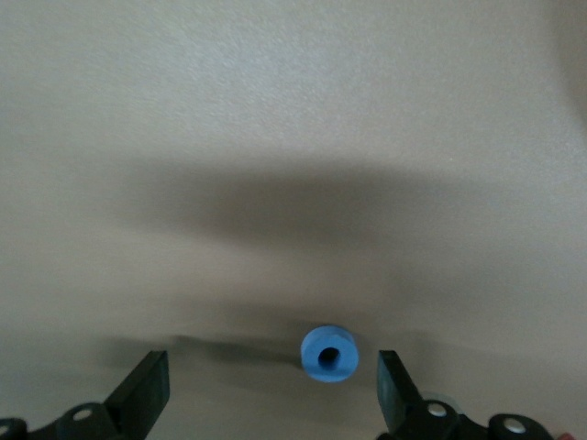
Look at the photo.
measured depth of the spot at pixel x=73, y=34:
13.1 cm.
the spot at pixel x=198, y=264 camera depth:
15.4 cm.
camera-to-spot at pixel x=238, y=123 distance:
14.0 cm.
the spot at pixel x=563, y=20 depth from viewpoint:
13.3 cm.
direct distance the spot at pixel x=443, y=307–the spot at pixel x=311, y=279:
6.2 cm.
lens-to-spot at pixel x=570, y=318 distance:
16.4 cm.
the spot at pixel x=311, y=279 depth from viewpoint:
15.7 cm.
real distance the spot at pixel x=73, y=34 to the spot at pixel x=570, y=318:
24.2 cm.
